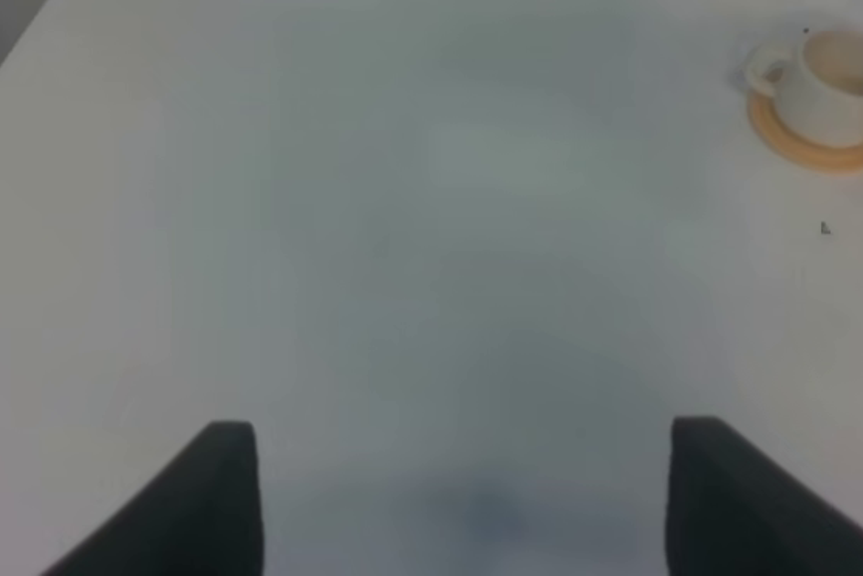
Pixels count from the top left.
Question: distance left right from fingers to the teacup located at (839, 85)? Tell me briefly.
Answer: 20.1 centimetres to the right, approximately.

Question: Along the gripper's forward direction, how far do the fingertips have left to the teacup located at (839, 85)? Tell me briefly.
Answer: 36.9 centimetres or so.

